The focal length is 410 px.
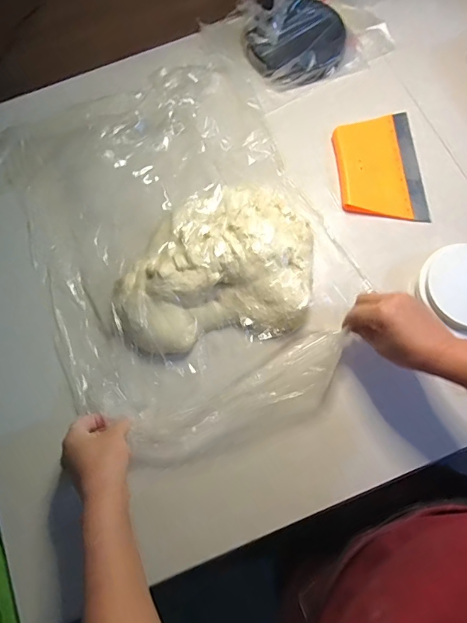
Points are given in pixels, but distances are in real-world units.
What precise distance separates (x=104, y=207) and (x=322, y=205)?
333 millimetres

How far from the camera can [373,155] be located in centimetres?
65.0

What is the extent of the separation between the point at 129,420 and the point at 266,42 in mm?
664

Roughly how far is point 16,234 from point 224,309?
356 mm

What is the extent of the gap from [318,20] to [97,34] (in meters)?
0.38

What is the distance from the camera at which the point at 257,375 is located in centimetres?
56.2

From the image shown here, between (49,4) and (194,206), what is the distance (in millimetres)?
399

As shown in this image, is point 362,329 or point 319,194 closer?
point 362,329

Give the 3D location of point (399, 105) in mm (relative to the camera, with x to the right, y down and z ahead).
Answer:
(284, -351, 694)

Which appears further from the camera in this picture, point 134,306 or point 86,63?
point 86,63

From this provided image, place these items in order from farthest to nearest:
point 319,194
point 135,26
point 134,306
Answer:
point 135,26 → point 319,194 → point 134,306

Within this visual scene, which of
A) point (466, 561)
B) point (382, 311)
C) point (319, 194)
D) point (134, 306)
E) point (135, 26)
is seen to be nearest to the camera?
point (466, 561)

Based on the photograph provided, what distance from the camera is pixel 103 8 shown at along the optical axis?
671 mm

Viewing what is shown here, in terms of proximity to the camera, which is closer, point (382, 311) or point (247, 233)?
point (382, 311)

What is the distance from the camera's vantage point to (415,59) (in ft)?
2.31

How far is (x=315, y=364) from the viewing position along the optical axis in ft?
1.71

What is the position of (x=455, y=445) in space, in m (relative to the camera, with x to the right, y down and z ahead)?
(0.281, 0.170, 0.516)

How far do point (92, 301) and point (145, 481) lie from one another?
0.26 metres

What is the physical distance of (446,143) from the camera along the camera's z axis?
26.09 inches

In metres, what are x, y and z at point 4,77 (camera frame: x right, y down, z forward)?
(-0.385, -0.393, 0.683)

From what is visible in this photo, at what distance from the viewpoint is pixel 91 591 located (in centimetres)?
33.7

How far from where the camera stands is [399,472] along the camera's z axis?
524mm

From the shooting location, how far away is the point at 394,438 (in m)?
0.53
